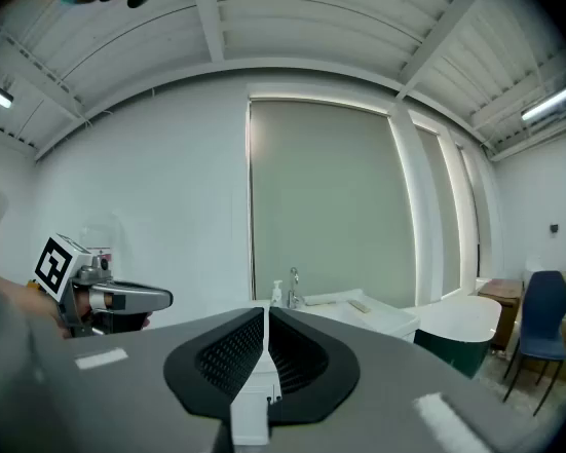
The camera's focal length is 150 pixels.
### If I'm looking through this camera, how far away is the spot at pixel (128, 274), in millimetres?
780 mm

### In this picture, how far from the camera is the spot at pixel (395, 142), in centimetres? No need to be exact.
143 cm

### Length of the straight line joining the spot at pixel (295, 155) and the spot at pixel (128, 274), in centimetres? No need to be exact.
159 cm

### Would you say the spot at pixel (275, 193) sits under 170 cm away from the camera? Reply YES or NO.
YES

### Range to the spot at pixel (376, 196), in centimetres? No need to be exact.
127 cm

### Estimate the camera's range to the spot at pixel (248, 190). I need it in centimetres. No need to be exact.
102 cm

